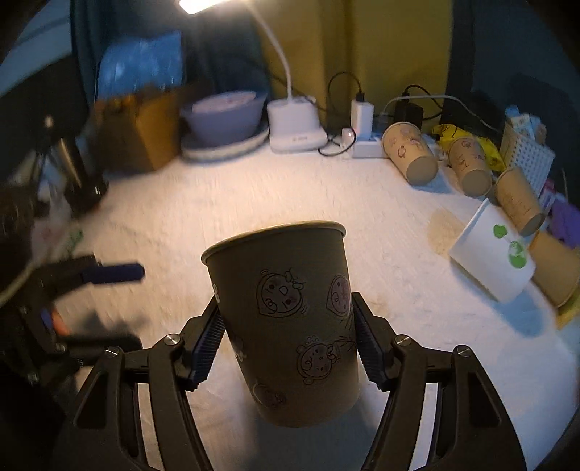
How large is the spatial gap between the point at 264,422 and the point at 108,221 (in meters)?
0.351

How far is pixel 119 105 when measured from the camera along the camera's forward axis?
0.269m

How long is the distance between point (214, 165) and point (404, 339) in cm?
36.0

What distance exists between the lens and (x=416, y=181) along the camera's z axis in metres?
0.266

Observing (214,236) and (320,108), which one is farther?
(320,108)

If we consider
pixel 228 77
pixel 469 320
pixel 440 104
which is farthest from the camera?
pixel 228 77

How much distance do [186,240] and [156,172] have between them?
220mm

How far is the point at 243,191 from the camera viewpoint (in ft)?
0.942

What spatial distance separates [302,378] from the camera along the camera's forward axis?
7.6 centimetres

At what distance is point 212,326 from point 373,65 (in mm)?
420

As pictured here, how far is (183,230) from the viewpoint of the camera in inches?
9.64

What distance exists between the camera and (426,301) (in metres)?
0.159

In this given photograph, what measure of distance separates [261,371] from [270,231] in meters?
0.057

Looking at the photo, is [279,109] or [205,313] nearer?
[205,313]

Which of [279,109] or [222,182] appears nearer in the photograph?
[222,182]

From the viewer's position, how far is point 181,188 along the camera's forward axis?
310 mm

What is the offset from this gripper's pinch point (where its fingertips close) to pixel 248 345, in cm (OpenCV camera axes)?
(-1.6, 0.7, -4.7)

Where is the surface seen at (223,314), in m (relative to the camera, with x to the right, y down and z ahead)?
(-0.028, 0.034, 0.092)

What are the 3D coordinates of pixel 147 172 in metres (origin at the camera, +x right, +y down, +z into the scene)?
(-0.269, -0.126, 0.358)

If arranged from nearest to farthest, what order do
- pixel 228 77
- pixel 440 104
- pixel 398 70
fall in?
pixel 398 70 < pixel 440 104 < pixel 228 77

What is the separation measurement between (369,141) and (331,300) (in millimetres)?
315

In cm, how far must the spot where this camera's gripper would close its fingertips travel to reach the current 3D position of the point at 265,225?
12.3

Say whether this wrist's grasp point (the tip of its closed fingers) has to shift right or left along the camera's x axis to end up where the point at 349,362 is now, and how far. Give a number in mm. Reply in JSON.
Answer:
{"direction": "right", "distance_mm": 27}

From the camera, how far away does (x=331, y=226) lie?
0.295ft

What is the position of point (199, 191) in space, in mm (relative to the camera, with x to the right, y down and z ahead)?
(-125, -66, 297)

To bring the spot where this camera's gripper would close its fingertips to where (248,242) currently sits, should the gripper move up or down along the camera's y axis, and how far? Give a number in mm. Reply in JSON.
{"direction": "up", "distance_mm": 35}

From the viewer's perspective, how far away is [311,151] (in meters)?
0.356
